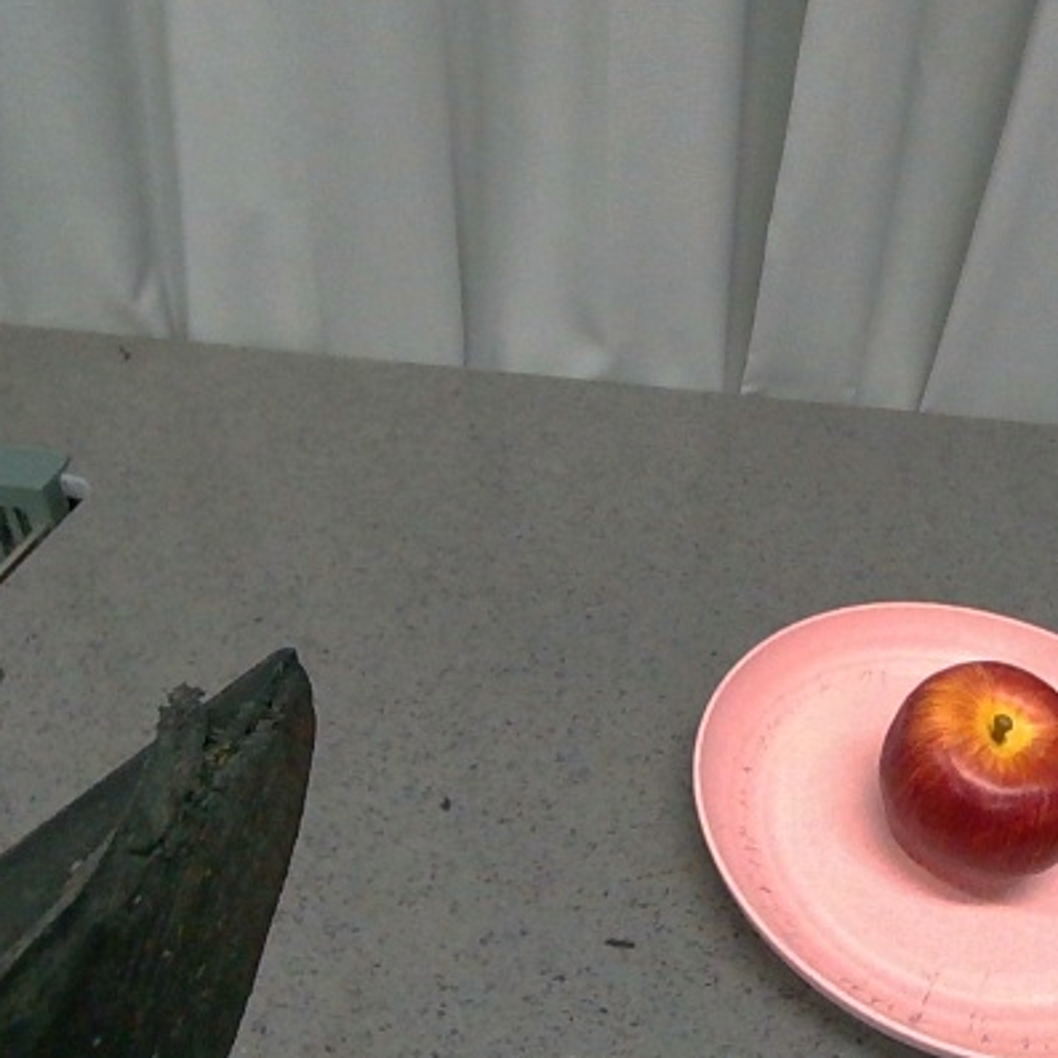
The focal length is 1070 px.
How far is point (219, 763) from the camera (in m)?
0.081
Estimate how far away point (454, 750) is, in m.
0.466
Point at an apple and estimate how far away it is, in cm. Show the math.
Position in the image: (990, 779)
Edge pixels: (934, 873), (1041, 680)
Apparent size = sqrt((1041 - 934)**2 + (873 - 680)**2) = 221 px
Physical size ~ 8.3 cm
Depth = focal length * physical size / apparent size = 1070 * 8.3 / 221 = 40.2 cm
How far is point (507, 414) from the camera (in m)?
0.713
